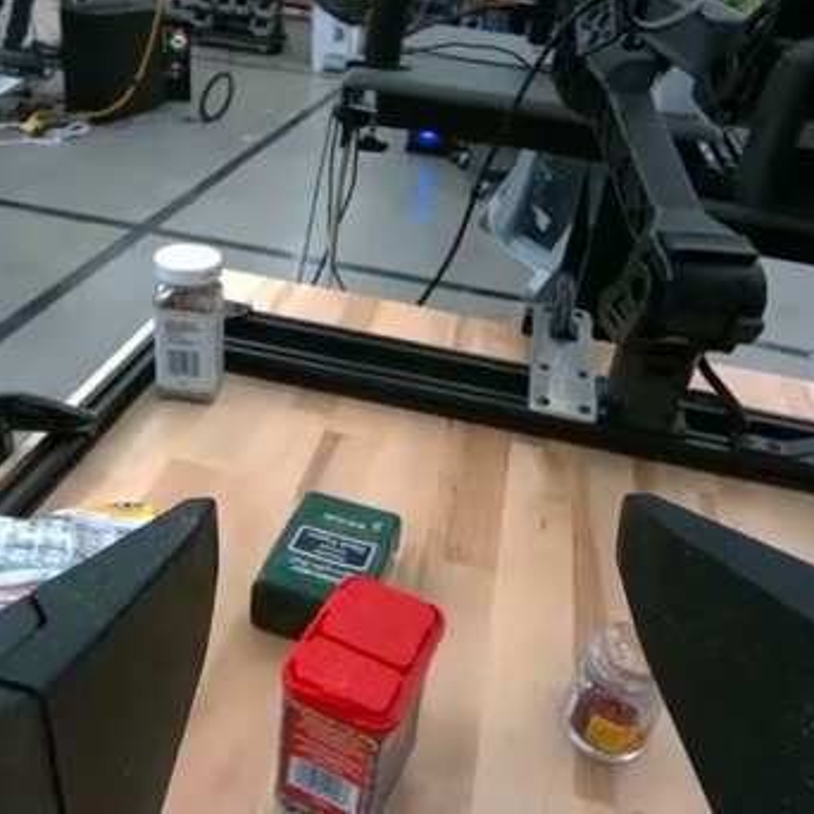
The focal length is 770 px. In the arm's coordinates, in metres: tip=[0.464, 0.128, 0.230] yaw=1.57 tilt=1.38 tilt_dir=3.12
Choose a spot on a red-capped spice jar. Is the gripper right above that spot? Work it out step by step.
Red-capped spice jar: at (360, 655)
Spot straight below the gripper: below the image
Offset right in the image ≈ 0.006 m
Offset up in the image ≈ 0.115 m
Image right, in the arm's axes = (cos(yaw), sin(yaw)) = (cos(1.57), sin(1.57)) = (0.001, 1.000)
Image up, in the arm's axes = (-sin(yaw), cos(yaw)) = (-1.000, 0.001)
Move = offset right × image right + offset up × image up = 0.006 × (0.001, 1.000) + 0.115 × (-1.000, 0.001) = (-0.115, 0.006) m
Goal = tip + move = (0.464, 0.128) + (-0.115, 0.006) = (0.349, 0.134) m
Length of the move = √((-0.115)² + 0.006²) = 0.115 m
Lined up (within 0.02 m)? 0.115 ≥ 0.02, so no
